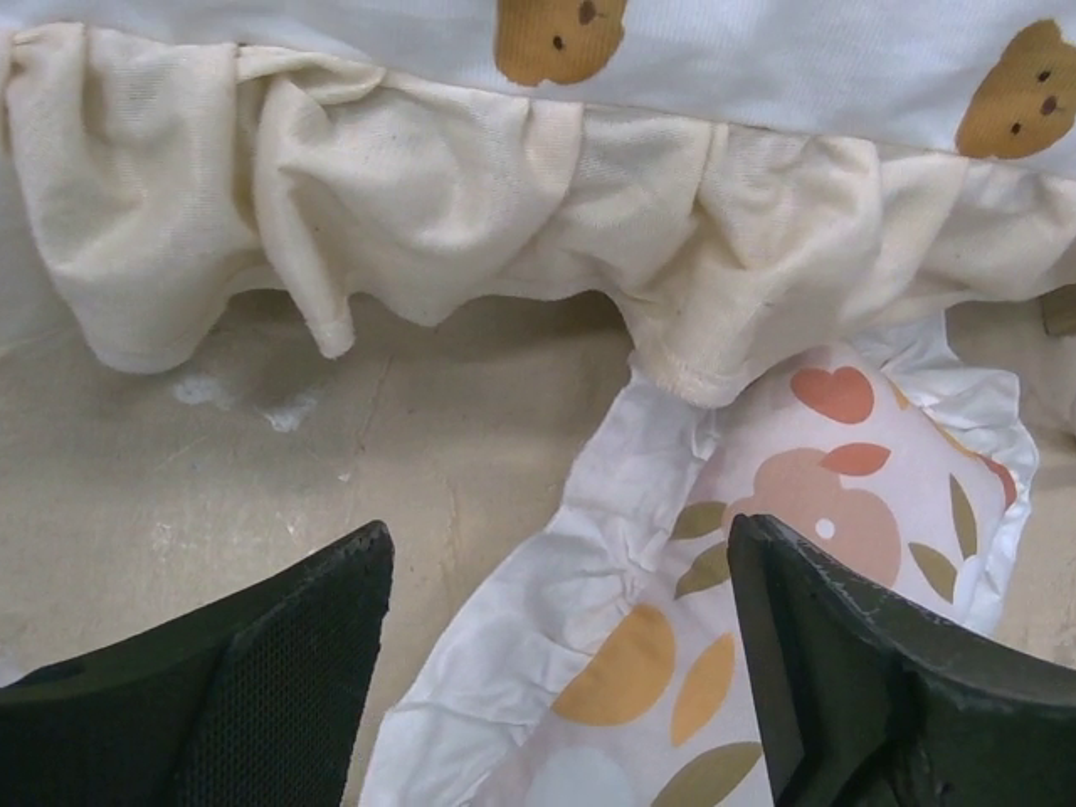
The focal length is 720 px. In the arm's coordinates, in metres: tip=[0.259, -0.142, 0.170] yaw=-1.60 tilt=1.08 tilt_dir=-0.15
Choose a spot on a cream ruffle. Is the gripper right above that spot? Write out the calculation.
Cream ruffle: at (231, 168)
Spot straight below the gripper: (512, 550)
Gap right in the image ≈ -0.079 m
Gap up in the image ≈ 0.084 m
Image right, in the arm's axes = (cos(yaw), sin(yaw)) = (cos(-1.60), sin(-1.60)) = (-0.029, -1.000)
Image up, in the arm's axes = (-sin(yaw), cos(yaw)) = (1.000, -0.029)
Move = gap right * image right + gap up * image up = -0.079 * (-0.029, -1.000) + 0.084 * (1.000, -0.029) = (0.086, 0.077) m
Goal = tip + move = (0.259, -0.142) + (0.086, 0.077) = (0.345, -0.065) m
Length of the move = sqrt(0.086^2 + 0.077^2) = 0.115 m
Lined up (within 0.02 m)? 0.115 >= 0.02, so no
